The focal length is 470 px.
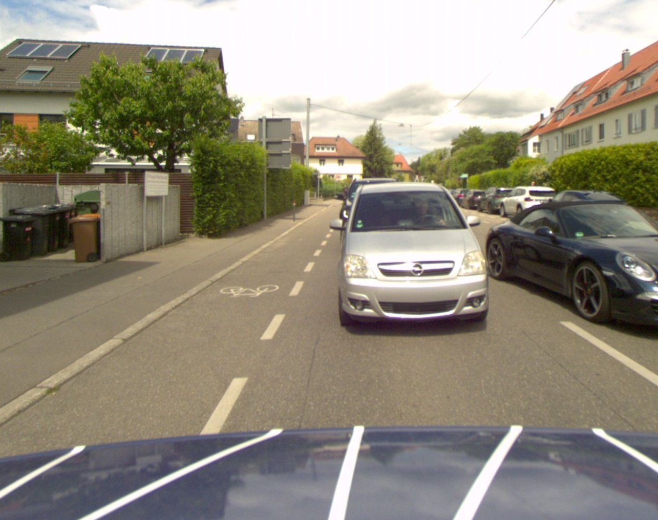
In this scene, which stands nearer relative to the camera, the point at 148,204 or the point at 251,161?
the point at 148,204

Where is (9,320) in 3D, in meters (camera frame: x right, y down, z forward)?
(-4.10, 0.73, 6.50)

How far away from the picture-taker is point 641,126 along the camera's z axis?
3096cm

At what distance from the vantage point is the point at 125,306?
708 centimetres

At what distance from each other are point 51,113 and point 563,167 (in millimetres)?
27873

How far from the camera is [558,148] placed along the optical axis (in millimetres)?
46904

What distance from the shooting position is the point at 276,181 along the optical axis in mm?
23133

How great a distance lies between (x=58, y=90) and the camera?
79.5 feet

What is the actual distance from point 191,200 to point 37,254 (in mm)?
4599

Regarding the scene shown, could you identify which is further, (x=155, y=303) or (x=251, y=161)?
(x=251, y=161)

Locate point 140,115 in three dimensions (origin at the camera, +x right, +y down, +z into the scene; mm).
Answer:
(-5567, -4314, 13764)

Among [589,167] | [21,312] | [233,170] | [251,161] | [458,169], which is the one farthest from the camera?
[458,169]

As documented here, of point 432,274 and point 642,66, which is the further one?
point 642,66

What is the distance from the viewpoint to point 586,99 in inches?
1608

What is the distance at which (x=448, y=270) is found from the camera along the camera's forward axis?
472cm

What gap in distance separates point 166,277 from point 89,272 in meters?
1.65

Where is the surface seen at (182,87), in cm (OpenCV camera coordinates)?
(-437, -519, 1369)

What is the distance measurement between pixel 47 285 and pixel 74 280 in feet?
1.57

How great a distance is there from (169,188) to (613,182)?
18493 millimetres

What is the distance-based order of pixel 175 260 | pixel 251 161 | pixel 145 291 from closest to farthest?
pixel 145 291 → pixel 175 260 → pixel 251 161

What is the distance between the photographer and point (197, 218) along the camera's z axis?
13905 mm

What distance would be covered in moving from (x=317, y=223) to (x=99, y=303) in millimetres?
14559

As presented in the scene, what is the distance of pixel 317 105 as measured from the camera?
1533 inches
